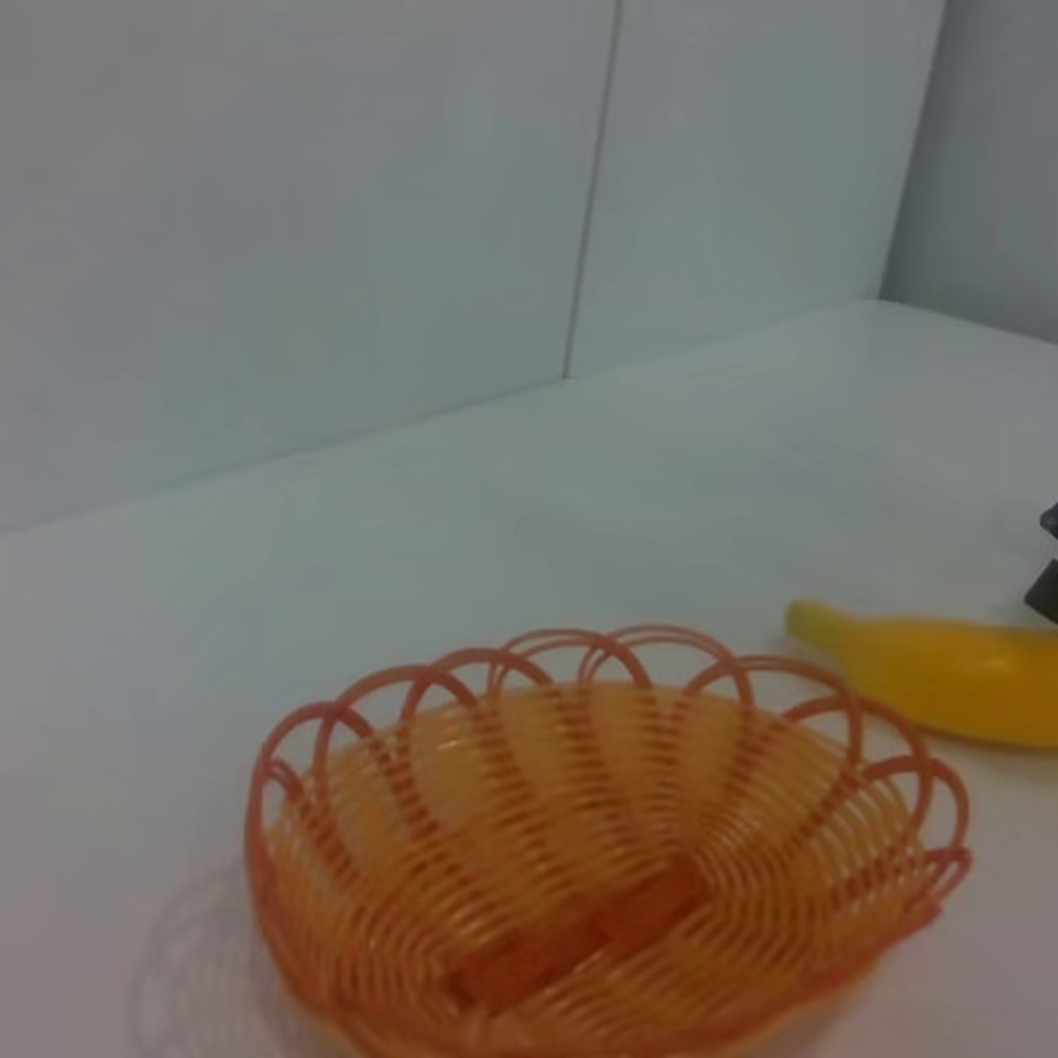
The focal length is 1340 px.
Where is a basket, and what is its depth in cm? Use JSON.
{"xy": [607, 871], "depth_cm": 32.5}
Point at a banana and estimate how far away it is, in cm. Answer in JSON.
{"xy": [979, 677], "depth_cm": 40.8}
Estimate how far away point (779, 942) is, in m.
0.304
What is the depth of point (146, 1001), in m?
0.294
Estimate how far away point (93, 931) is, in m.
0.313
